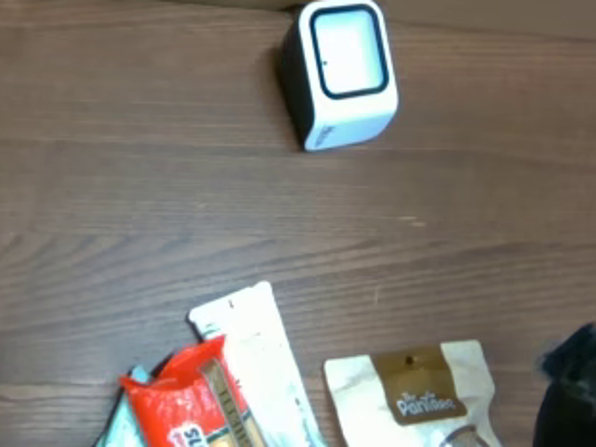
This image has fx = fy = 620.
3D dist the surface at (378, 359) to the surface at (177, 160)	10.2 inches
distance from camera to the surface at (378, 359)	23.0 inches
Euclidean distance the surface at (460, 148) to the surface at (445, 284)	6.1 inches
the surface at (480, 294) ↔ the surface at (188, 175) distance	12.0 inches
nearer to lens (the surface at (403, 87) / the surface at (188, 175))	the surface at (188, 175)
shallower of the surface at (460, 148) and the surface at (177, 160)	the surface at (177, 160)
